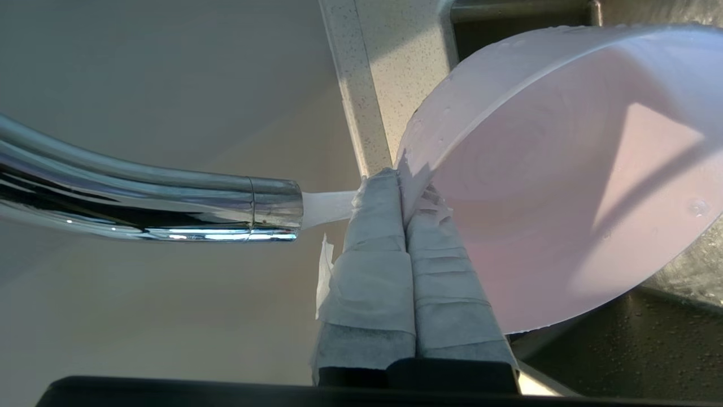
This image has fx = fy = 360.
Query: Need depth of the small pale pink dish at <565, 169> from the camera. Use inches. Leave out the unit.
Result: 7.1
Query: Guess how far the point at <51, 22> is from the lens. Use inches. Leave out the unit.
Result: 13.6
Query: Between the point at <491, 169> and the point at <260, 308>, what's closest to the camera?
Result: point at <491, 169>
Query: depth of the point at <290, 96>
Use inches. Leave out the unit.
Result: 18.6
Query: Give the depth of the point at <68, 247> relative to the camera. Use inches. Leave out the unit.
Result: 15.1
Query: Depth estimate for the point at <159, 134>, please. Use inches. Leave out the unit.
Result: 16.0
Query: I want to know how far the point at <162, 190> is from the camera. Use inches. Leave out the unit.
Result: 4.5
